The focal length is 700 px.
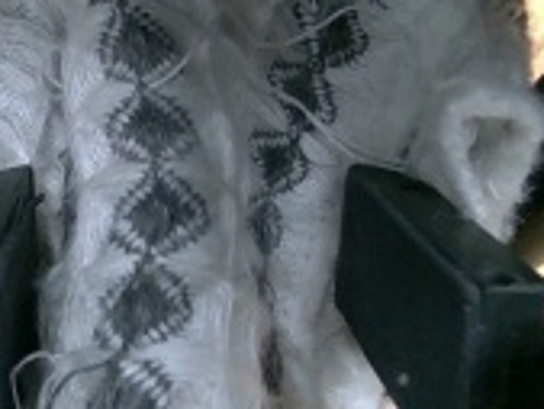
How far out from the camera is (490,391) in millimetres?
73

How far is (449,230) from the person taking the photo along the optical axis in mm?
81

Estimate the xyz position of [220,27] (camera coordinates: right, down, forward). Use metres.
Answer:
(-0.007, -0.023, 0.091)

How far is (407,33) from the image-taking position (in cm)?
9.8

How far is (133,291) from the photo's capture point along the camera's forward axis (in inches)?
3.01

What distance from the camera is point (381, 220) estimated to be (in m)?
0.086

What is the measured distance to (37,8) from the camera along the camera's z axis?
96 millimetres

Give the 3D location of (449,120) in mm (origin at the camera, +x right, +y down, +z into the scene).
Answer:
(22, -11, 98)

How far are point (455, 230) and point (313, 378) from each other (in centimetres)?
2.5

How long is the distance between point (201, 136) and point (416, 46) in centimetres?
3.3

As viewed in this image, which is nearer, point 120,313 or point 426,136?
point 120,313

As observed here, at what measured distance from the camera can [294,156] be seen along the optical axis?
3.72 inches

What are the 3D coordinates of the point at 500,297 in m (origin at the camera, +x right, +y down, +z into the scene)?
(0.021, 0.009, 0.071)

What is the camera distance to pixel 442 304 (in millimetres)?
75

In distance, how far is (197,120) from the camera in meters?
0.085

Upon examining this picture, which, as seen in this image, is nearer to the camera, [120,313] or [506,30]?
[120,313]

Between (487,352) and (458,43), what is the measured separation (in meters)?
0.045

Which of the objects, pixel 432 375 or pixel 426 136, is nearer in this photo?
pixel 432 375

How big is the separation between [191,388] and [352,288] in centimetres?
2.7

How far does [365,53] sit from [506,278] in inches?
1.48
